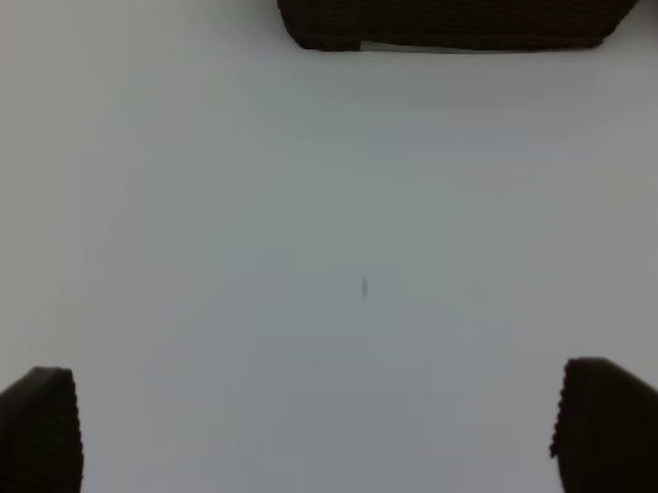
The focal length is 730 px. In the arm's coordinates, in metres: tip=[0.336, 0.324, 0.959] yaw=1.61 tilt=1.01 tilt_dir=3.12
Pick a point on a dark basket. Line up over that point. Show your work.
Dark basket: at (448, 0)
Spot straight below the gripper: below the image
Gap right in the image ≈ 0.117 m
Gap up in the image ≈ 0.344 m
Image right, in the arm's axes = (cos(yaw), sin(yaw)) = (cos(1.61), sin(1.61)) = (-0.039, 0.999)
Image up, in the arm's axes = (-sin(yaw), cos(yaw)) = (-0.999, -0.039)
Move = gap right × image right + gap up × image up = 0.117 × (-0.039, 0.999) + 0.344 × (-0.999, -0.039) = (-0.348, 0.103) m
Goal = tip + move = (0.336, 0.324) + (-0.348, 0.103) = (-0.012, 0.427) m
Distance to move = √((-0.348)² + 0.103²) = 0.363 m
Lined up before the move (within 0.02 m)? 0.363 ≥ 0.02, so no
